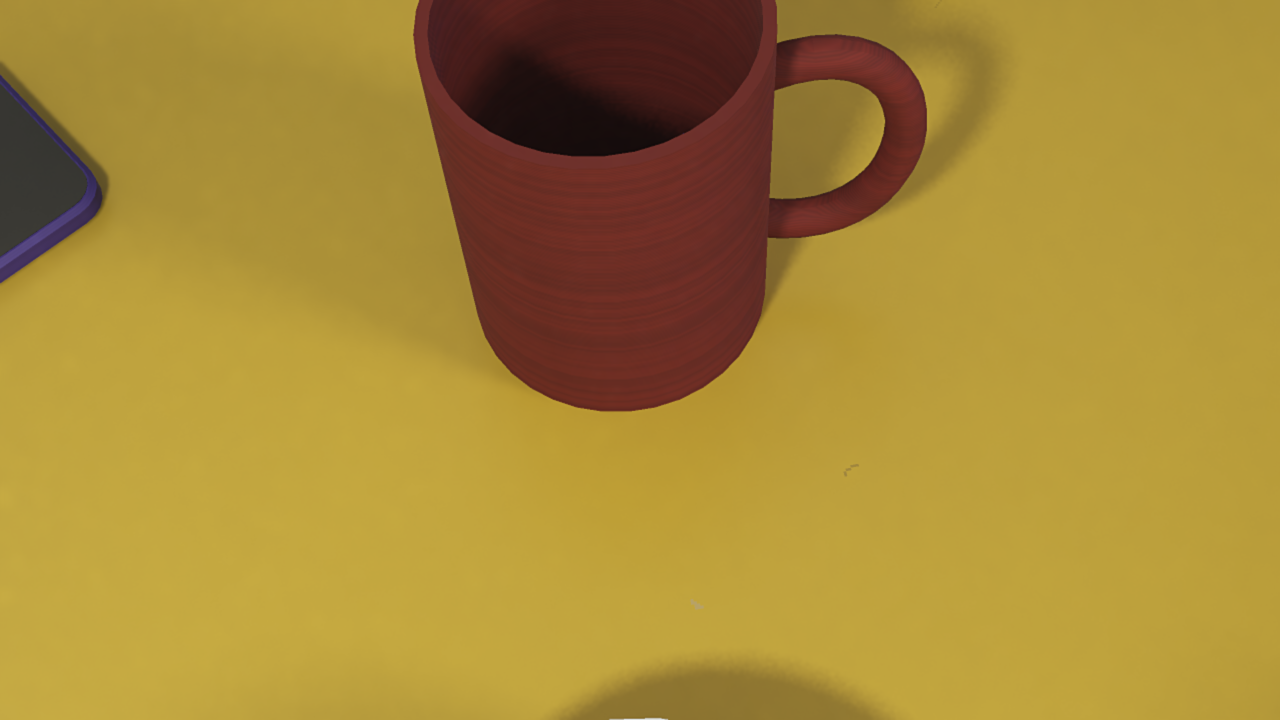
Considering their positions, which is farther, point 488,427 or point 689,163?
point 488,427

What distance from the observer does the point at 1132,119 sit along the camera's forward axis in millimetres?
465

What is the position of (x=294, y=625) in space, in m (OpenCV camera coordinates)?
(-0.083, 0.063, 0.402)

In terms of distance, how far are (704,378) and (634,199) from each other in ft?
0.293

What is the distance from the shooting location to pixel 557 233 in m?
0.358

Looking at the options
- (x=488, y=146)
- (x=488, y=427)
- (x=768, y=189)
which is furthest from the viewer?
(x=488, y=427)

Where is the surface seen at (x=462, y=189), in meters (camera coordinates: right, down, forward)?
(-0.039, -0.037, 0.368)

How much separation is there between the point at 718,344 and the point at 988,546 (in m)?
0.082

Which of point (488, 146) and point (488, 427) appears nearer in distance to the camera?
point (488, 146)

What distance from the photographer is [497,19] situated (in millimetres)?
392

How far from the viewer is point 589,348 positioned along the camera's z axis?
39.9cm

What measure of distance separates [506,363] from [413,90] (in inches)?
3.80

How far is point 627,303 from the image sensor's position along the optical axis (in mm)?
381

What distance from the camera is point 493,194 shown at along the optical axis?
0.356 m

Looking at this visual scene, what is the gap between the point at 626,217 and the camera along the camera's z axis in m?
0.352

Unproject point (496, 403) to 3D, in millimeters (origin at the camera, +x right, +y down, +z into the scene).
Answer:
(-37, 11, 430)

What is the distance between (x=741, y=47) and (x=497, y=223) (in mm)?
72

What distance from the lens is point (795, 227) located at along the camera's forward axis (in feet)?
1.379

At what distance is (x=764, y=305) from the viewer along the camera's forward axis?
1.446ft

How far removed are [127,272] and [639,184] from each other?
0.178 metres

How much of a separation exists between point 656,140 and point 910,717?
164mm

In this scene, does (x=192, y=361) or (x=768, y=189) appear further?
(x=192, y=361)

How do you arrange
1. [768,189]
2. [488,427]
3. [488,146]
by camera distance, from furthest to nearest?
[488,427] > [768,189] > [488,146]
